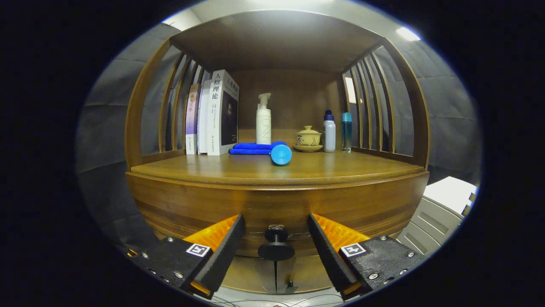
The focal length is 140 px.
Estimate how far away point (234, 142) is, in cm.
44.2
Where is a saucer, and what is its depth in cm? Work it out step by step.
Pixel: (305, 148)
Edges: (294, 148), (320, 148)
Size in pixels = 320 - 294 = 26 px
Physical size ≈ 7.5 cm
Distance = focal length * physical size / size in pixels = 140 * 7.5 / 26 = 40.4 cm
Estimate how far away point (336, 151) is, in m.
0.426
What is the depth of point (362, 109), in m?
0.361
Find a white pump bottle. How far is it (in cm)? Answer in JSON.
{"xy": [264, 112], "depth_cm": 37.6}
